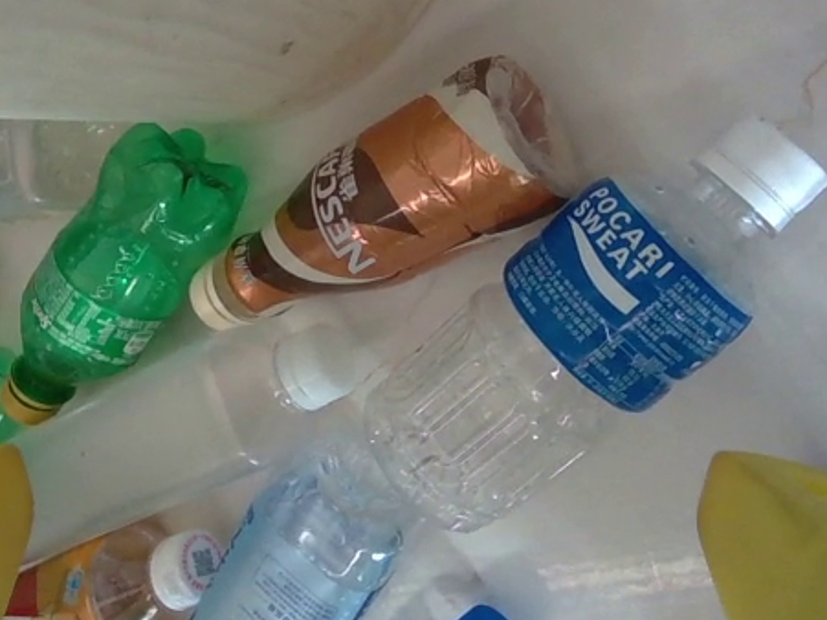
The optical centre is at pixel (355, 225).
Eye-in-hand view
What are the coordinates, in m, of the green bottle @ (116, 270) in a camera-centered frame with axes x right, y up, z backward?
(-0.098, -0.018, -0.296)
